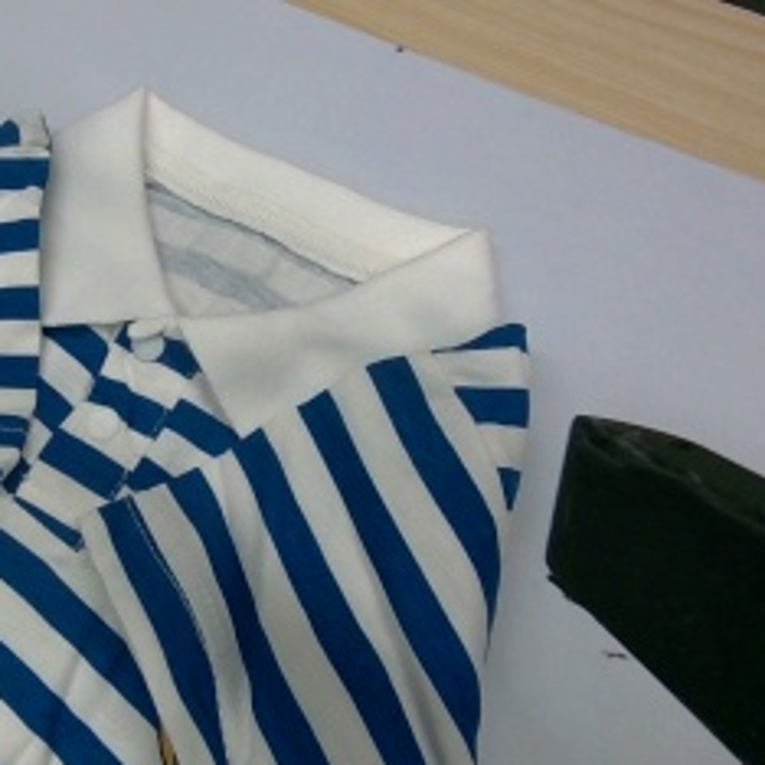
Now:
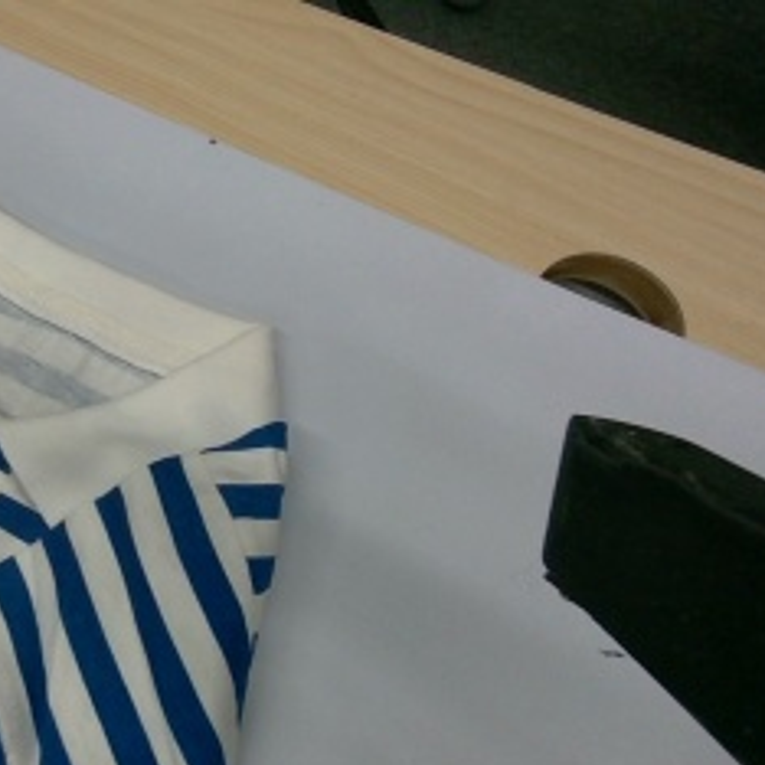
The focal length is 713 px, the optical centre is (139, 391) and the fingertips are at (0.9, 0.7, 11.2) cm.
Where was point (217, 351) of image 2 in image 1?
[424, 257]
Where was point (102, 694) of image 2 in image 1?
[324, 616]
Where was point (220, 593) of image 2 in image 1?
[470, 505]
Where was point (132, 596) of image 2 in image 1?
[353, 510]
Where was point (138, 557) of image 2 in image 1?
[363, 466]
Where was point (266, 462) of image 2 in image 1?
[511, 363]
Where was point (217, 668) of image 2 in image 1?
[471, 590]
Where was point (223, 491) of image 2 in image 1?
[463, 395]
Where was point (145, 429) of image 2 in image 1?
[350, 334]
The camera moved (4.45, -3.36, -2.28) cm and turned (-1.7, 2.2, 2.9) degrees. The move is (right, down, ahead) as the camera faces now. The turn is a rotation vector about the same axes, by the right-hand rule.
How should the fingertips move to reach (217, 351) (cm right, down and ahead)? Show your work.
Match in image 1: (424, 257)
Lens distortion: small
Without the rotation = (424, 257) rotated by (1.7, -2.2, -2.9) degrees = (387, 224)
Shift in x = 387 - 217 = 170 px
Pixels from centre = 387 - 139 = 248 px
Depth = (focal length * move right - pixels from centre * move ahead) / shift = (713 * 4.45 - 248 * (-2.28)) / 170 = (3172.85 - (-565.44)) / 170 = 3738.29 / 170 = 22.0 cm
Right of the camera = (x - centre x) * depth / focal length = (217 - 139) * 22.0 / 713 = 2.4 cm
Down from the camera = (y - centre y) * depth / focal length = (351 - 391) * 22.0 / 713 = -1.2 cm
From the fingertips = (right, down, depth) - fingertips = (2.4, -1.2, 22.0) - (0.9, 0.7, 11.2) = (1.5, -1.9, 10.8) cm
Between the fingers? no
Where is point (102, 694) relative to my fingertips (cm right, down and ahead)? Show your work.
Match in image 1: (324, 616)
Lens distortion: small
Without the rotation = (324, 616) rotated by (1.7, -2.2, -2.9) degrees = (304, 582)
Shift in x = 304 - 102 = 202 px
Pixels from centre = 304 - 139 = 165 px
Depth = (focal length * move right - pixels from centre * move ahead) / shift = (713 * 4.45 - 165 * (-2.28)) / 202 = (3172.85 - (-376.2)) / 202 = 3549.05 / 202 = 17.6 cm
Right of the camera = (x - centre x) * depth / focal length = (102 - 139) * 17.6 / 713 = -0.9 cm
Down from the camera = (y - centre y) * depth / focal length = (694 - 391) * 17.6 / 713 = 7.5 cm
From the fingertips = (right, down, depth) - fingertips = (-0.9, 7.5, 17.6) - (0.9, 0.7, 11.2) = (-1.8, 6.8, 6.4) cm
Between the fingers? no
